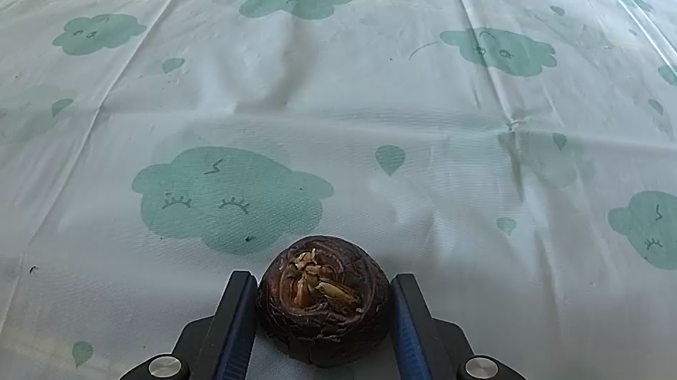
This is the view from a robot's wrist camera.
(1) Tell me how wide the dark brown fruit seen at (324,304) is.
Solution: Around 35 millimeters across.
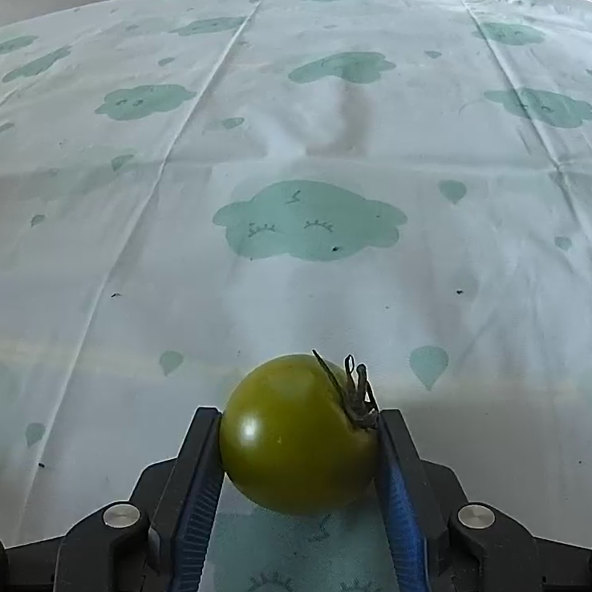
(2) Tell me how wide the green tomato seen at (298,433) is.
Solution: Around 34 millimeters across.
